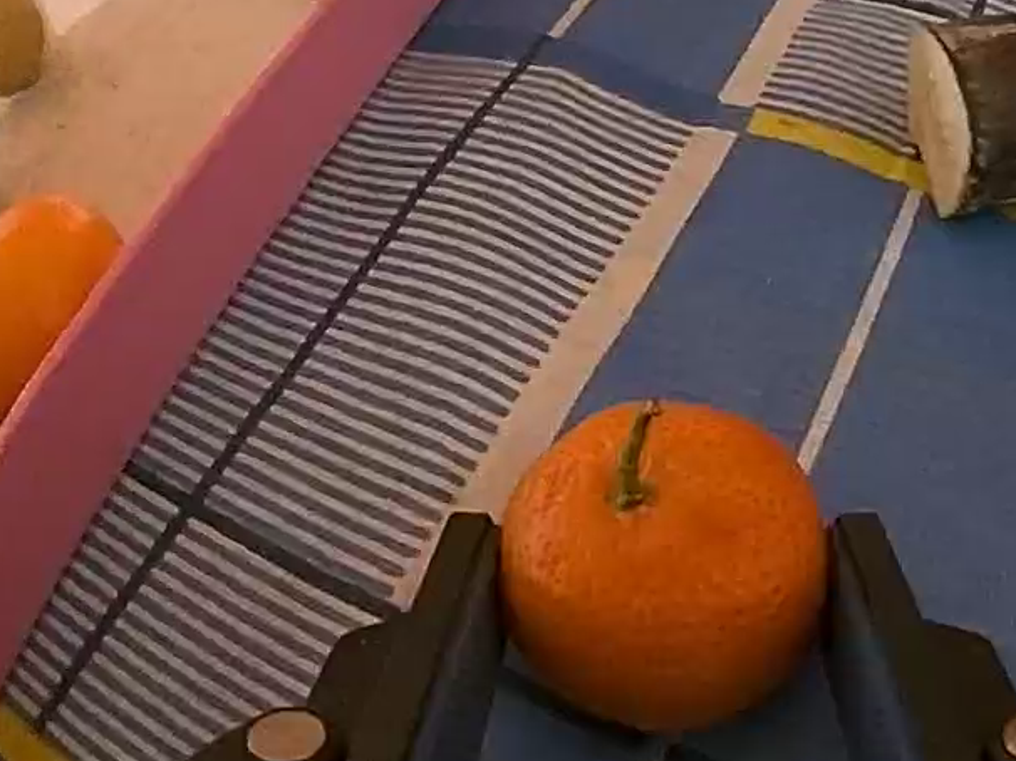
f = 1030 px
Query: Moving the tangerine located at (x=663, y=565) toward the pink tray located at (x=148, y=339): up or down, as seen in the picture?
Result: up
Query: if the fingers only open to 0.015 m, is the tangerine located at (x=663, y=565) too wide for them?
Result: yep
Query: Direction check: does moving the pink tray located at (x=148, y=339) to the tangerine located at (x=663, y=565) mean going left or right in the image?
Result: right
